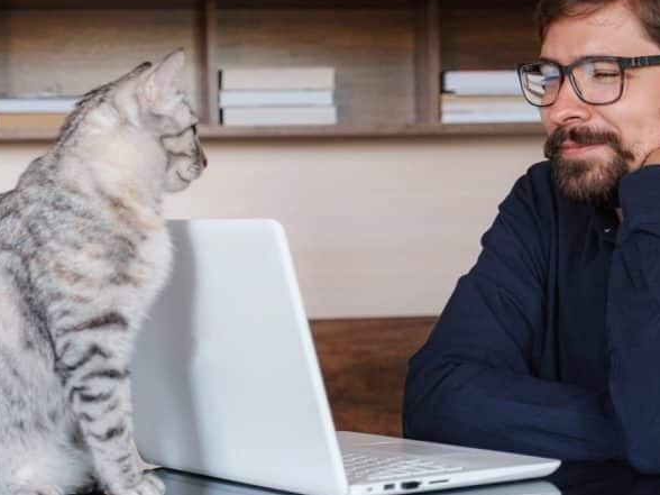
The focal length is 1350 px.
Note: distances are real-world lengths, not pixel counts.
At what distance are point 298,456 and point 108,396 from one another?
0.55 feet

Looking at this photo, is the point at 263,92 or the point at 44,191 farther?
the point at 263,92

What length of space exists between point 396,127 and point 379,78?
25 centimetres

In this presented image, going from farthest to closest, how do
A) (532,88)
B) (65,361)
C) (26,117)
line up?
1. (26,117)
2. (532,88)
3. (65,361)

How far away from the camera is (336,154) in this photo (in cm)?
309

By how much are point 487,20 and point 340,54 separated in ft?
1.15

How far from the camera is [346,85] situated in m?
3.09

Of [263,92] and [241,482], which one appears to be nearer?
[241,482]

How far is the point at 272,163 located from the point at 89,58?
47 centimetres

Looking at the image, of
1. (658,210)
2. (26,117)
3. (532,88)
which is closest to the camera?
(658,210)

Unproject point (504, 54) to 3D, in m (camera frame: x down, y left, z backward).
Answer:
(-0.45, -0.40, -3.11)

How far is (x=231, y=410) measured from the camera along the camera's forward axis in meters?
1.19

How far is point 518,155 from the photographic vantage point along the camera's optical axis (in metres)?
3.12

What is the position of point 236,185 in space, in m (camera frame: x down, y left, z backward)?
(-0.14, 0.21, -3.06)

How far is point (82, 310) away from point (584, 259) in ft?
2.46

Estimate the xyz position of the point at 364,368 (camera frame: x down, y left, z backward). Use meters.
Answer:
(0.27, -0.08, -2.98)

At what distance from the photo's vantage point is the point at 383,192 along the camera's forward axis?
3.12 m

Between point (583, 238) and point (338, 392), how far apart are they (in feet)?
4.48

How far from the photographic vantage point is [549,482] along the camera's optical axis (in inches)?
46.9

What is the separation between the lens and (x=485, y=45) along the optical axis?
311 cm

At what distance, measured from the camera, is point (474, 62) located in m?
3.11

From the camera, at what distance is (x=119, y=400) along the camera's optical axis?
1.13 meters

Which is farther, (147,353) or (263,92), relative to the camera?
(263,92)
